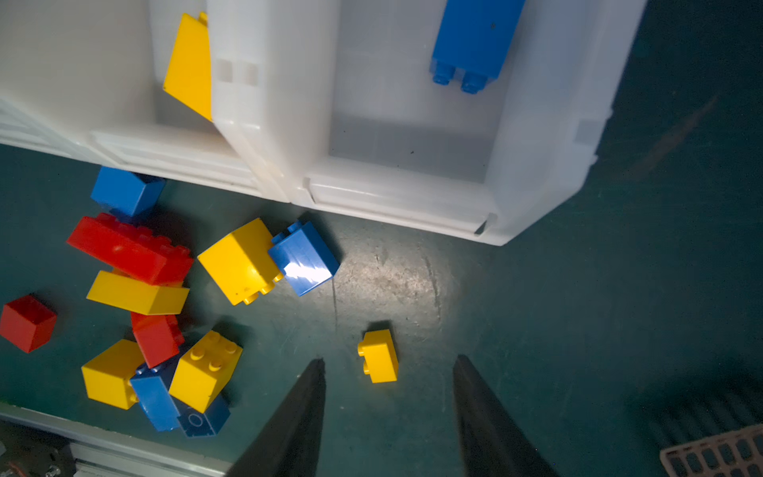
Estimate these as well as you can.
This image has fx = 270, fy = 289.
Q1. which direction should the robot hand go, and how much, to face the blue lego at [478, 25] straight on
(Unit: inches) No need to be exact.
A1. Right by 2 inches and up by 4 inches

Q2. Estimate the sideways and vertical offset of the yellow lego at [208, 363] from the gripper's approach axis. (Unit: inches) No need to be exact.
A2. Left by 5 inches and down by 4 inches

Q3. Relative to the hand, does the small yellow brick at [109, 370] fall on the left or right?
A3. Left

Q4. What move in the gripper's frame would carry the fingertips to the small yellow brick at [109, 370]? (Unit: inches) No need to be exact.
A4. Left by 9 inches, down by 4 inches and forward by 3 inches

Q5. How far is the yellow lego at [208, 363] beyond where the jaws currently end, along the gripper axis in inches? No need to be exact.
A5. 3 inches

